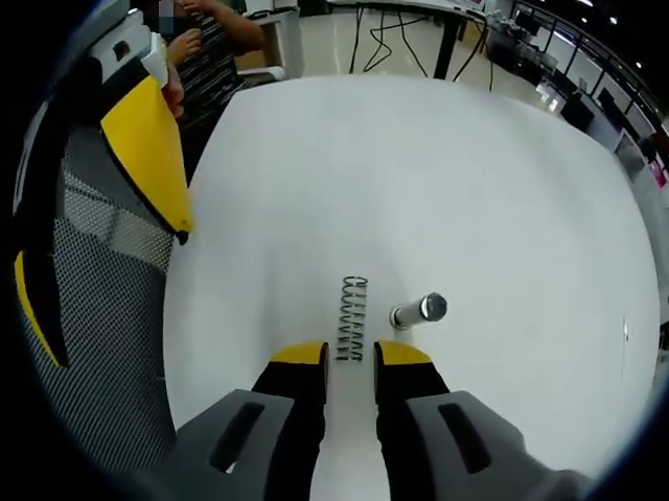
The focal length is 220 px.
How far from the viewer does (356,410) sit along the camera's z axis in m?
0.11

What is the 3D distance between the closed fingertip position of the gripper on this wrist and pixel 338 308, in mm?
26

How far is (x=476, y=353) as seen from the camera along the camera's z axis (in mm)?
117

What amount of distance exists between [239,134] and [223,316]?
19.6 cm

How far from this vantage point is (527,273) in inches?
5.37

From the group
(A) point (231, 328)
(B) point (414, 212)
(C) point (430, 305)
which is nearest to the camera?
(C) point (430, 305)

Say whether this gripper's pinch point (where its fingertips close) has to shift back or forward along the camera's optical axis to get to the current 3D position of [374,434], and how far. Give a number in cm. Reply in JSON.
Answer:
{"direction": "back", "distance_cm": 2.6}

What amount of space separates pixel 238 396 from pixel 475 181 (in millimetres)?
225

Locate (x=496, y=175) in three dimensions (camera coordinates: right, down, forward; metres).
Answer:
(0.155, -0.073, 0.177)

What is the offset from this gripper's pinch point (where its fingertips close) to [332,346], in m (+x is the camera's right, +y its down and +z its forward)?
(-0.010, -0.002, -0.001)

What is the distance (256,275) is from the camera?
14.3 cm

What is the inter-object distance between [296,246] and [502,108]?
0.39 metres

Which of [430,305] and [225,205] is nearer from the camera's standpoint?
[430,305]

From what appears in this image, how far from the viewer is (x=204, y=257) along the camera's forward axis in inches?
5.89

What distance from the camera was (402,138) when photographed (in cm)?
19.5

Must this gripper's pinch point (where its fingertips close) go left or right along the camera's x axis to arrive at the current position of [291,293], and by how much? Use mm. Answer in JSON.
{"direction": "left", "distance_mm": 38}

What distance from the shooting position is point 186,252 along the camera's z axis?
0.500 feet

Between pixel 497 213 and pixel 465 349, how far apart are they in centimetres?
11.9

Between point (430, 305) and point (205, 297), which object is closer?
point (430, 305)

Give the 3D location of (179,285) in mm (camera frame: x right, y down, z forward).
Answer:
(-132, 31, 140)

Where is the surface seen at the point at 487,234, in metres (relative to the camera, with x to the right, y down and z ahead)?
(0.116, -0.011, 0.152)

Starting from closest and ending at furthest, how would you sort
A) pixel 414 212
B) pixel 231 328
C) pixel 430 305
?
pixel 430 305 → pixel 231 328 → pixel 414 212

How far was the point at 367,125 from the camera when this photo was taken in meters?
0.20

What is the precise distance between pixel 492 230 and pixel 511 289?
52mm

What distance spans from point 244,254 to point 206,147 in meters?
0.16

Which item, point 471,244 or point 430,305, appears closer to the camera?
point 430,305

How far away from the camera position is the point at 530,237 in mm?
150
